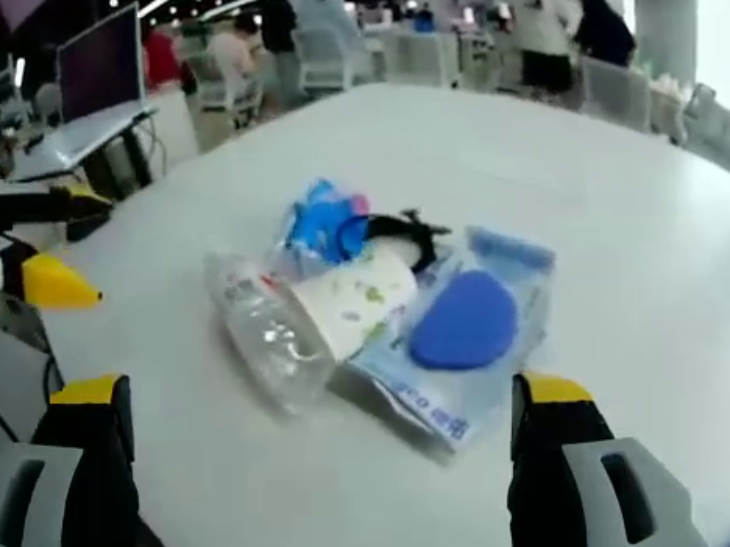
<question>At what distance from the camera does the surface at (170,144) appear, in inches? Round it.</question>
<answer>64</answer>
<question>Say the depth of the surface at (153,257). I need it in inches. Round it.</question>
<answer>14</answer>
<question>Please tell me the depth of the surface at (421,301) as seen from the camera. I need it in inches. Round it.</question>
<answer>11</answer>
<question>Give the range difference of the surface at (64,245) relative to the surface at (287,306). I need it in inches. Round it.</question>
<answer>7</answer>
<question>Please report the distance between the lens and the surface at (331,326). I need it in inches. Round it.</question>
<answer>8</answer>
